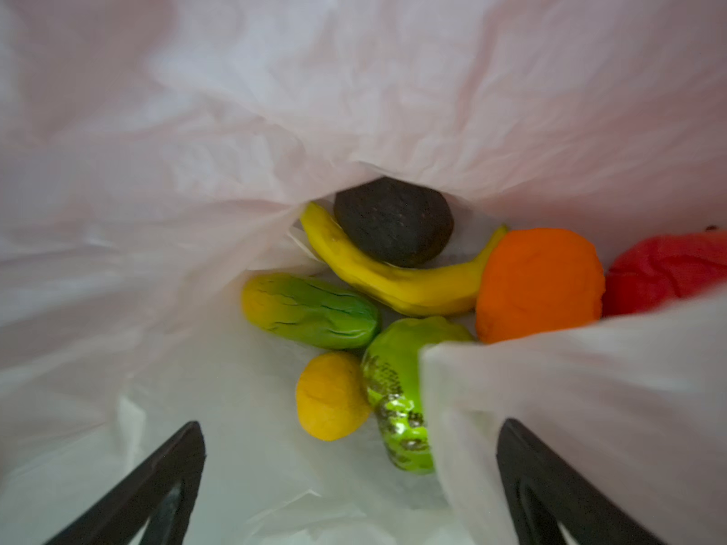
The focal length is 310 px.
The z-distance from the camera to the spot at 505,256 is 15.6 centimetres.
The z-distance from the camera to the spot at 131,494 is 6.4 centimetres.
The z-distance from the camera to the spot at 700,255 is 14.0 centimetres.
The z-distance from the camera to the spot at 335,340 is 19.7 centimetres.
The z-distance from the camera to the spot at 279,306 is 20.9 centimetres.
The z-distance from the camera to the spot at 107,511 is 6.0 centimetres.
